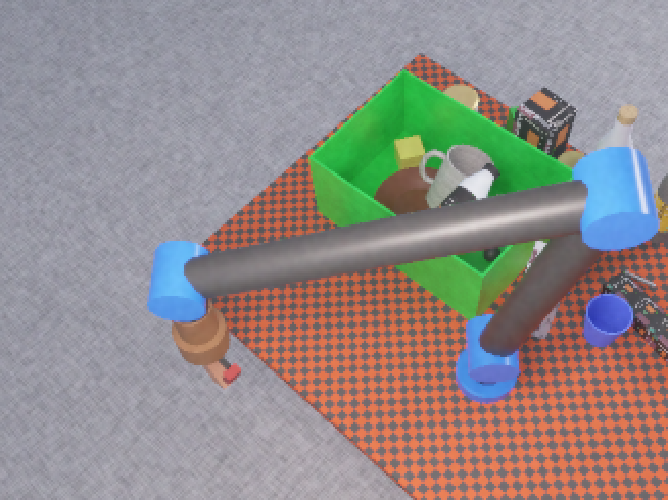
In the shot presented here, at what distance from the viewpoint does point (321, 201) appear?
1.452 m

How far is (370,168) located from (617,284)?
1.709 feet

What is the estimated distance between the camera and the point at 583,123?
239.4 cm

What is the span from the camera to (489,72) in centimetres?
253.2

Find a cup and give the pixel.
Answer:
(607, 317)

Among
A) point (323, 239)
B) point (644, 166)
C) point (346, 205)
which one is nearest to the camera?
point (644, 166)

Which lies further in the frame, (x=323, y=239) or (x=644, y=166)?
(x=323, y=239)

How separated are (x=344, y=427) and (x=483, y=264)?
0.400 metres

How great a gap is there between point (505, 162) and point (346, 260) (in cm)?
59.6

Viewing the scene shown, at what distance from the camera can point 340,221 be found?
4.781 ft

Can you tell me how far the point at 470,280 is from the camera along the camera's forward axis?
124.1cm

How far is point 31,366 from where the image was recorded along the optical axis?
2.114 meters

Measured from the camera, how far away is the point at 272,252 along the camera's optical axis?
95.5 centimetres

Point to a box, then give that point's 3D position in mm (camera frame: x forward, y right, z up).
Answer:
(654,325), at (1281, 538, -128)

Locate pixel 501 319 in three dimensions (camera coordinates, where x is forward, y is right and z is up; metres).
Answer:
(1.084, 0.238, -0.100)

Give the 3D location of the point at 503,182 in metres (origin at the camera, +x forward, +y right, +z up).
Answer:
(1.458, 0.320, 0.126)

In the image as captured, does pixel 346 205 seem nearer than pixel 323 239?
No

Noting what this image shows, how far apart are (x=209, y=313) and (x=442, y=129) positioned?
2.095ft

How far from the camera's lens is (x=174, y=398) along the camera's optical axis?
6.655 ft
